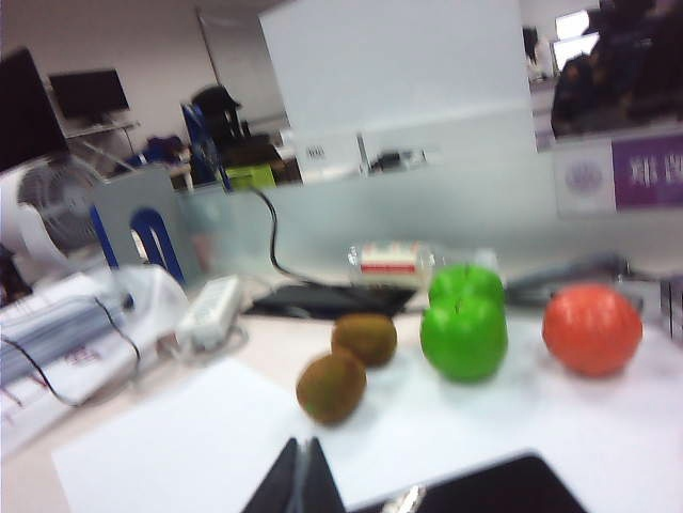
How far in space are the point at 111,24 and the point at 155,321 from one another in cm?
458.1

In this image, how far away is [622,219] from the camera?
0.542 meters

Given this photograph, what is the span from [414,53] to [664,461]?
0.634 meters

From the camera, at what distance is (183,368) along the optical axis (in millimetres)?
622

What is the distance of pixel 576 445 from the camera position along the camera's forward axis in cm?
35.2

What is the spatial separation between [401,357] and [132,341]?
356 mm

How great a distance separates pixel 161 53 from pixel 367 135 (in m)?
4.549

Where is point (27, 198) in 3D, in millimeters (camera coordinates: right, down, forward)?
(-610, -108, 927)

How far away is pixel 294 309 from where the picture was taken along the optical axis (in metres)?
0.704

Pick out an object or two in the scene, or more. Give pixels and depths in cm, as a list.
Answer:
- kiwis (332, 386): 42.5 cm

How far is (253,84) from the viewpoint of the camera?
557.0 centimetres

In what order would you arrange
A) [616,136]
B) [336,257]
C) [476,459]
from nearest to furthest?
[476,459], [616,136], [336,257]

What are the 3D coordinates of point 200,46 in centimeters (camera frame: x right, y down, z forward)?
(-152.2, -214.9, 503.5)

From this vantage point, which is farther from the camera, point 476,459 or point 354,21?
point 354,21

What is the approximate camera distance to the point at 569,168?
54.9cm

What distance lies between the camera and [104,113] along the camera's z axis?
13.459 ft

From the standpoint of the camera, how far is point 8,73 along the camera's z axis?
4.379ft

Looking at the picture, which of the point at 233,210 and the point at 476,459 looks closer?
the point at 476,459
